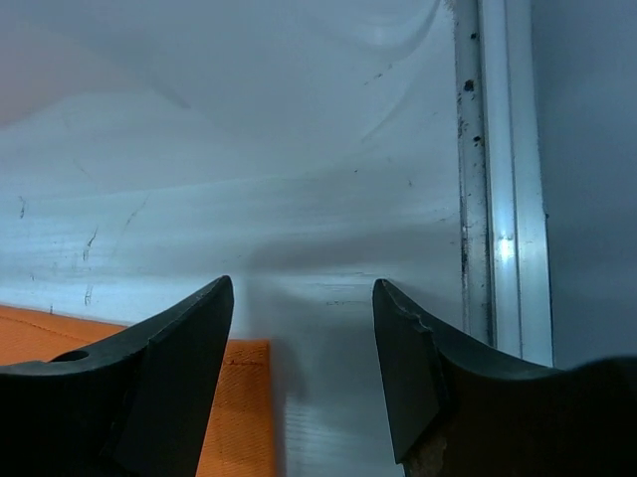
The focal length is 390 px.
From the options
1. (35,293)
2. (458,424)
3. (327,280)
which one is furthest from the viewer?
(35,293)

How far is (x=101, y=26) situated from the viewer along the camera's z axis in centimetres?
18.6

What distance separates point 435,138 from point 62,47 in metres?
0.19

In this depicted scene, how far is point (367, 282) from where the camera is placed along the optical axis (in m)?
0.15

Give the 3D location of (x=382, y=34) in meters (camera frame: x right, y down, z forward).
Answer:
(0.025, -0.084, 0.154)

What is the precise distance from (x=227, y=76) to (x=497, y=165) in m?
0.12

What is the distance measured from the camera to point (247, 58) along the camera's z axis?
0.17m

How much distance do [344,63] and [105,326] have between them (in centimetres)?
15.6

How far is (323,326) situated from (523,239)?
0.08m

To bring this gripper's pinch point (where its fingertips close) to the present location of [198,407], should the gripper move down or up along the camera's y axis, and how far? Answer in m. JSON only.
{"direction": "down", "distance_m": 0.028}

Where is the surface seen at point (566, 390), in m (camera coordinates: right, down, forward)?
(0.027, 0.016, 0.041)

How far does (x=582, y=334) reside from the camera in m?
0.14

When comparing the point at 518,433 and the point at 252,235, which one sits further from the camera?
the point at 252,235

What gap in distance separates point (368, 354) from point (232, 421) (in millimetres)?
62

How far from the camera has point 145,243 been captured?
17.6 cm

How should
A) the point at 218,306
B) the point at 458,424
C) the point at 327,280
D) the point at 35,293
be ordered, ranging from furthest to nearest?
the point at 35,293 > the point at 327,280 > the point at 218,306 > the point at 458,424

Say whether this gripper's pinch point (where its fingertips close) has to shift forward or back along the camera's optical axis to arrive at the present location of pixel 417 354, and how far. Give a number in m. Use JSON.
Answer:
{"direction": "back", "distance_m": 0.061}

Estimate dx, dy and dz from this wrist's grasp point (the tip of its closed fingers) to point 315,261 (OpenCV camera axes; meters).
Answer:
(0.005, -0.010, 0.008)

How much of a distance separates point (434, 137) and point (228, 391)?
0.427ft

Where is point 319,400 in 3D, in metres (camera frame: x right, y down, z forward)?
(0.000, 0.062, 0.154)

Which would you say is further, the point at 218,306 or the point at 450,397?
the point at 218,306

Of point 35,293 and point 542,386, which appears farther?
point 35,293

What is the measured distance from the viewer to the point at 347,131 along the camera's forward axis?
0.512ft

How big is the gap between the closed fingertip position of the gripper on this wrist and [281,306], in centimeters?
1.6

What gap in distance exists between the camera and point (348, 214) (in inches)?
6.11

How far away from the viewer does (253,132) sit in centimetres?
16.5

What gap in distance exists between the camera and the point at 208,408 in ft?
0.38
